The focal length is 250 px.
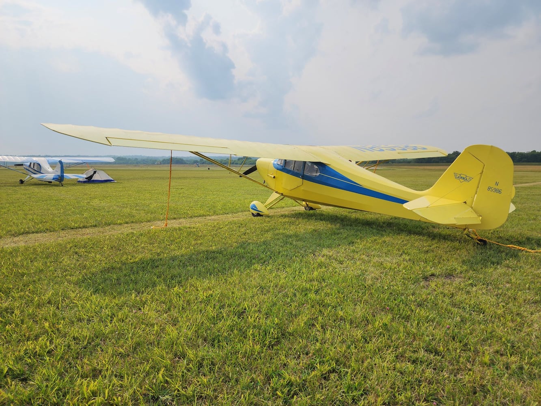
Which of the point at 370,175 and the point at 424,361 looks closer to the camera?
the point at 424,361

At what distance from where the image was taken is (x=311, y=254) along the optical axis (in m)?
4.73

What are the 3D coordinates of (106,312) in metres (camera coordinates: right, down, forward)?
(-1.80, 1.20, 2.80)

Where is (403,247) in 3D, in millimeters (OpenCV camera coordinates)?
(2652, 888, 5090)

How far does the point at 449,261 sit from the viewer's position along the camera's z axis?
434 cm

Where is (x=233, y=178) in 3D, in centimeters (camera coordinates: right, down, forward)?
(-465, -306, 3169)

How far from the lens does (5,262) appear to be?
425 cm

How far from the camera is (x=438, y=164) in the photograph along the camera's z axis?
6694 cm

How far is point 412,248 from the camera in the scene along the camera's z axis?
16.5 feet

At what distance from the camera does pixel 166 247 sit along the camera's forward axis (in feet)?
16.9

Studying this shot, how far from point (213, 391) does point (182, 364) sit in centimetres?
38

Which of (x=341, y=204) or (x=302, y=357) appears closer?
(x=302, y=357)

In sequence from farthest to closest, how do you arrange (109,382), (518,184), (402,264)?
(518,184)
(402,264)
(109,382)

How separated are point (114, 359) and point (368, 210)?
5416 mm

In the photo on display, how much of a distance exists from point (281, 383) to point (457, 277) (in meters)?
3.28

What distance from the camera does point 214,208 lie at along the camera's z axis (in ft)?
32.6

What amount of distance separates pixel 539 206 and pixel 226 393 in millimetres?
14438

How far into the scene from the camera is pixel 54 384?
1928 millimetres

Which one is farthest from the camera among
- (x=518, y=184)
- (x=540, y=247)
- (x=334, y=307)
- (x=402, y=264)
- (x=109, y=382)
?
(x=518, y=184)

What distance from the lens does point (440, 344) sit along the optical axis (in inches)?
91.7

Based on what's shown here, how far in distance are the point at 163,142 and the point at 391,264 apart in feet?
15.5

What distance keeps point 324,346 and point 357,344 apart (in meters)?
0.32

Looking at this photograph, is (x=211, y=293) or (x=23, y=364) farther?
(x=211, y=293)
